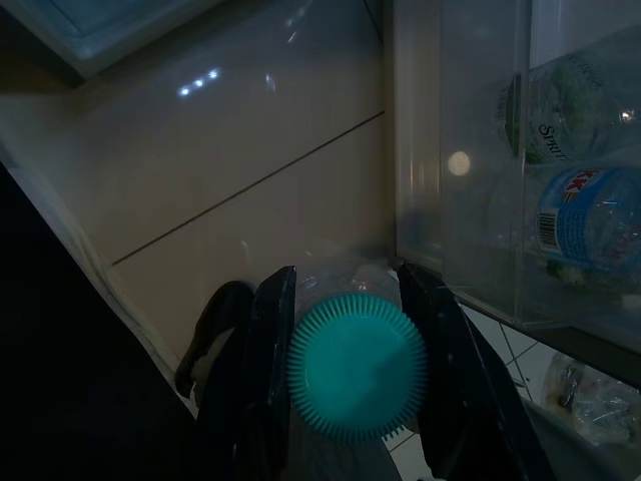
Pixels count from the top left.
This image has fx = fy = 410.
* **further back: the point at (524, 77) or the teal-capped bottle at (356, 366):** The point at (524, 77).
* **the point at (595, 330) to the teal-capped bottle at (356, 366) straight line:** 32 cm.
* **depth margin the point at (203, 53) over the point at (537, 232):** 32 cm.
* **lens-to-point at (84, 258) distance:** 62 cm.
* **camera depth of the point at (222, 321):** 61 cm.
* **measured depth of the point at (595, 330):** 32 cm.
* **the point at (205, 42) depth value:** 60 cm.
